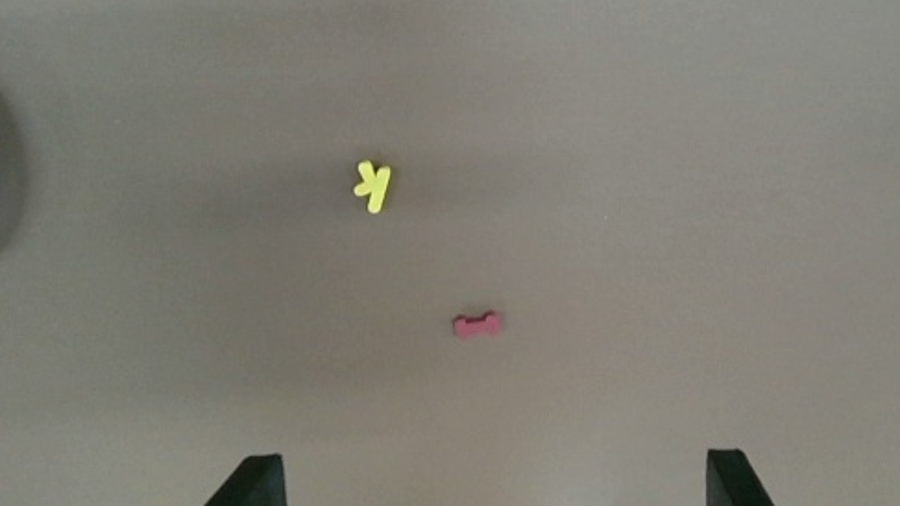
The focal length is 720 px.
**Give the end-effector-frame move to the yellow letter at (x=376, y=187), all three parts. [cm] Format: JSON Positive means right and up and forward.**
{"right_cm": -10.1, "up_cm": 3.3, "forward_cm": 33.6}

**Would lining up on the red letter at (x=477, y=324) mean heading right? Format: JSON**
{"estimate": false}

